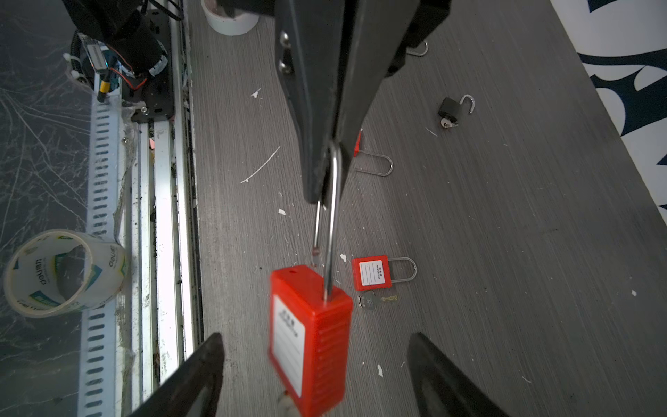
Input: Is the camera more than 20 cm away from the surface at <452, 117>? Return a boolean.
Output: true
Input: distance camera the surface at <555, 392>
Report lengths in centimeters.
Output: It's roughly 30 cm from the lens.
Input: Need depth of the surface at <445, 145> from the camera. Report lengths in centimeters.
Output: 38 cm.
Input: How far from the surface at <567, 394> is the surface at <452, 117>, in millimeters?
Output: It's about 385 mm.
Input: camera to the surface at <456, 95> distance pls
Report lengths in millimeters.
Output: 405 mm.
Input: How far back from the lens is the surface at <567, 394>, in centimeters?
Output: Looks like 30 cm.
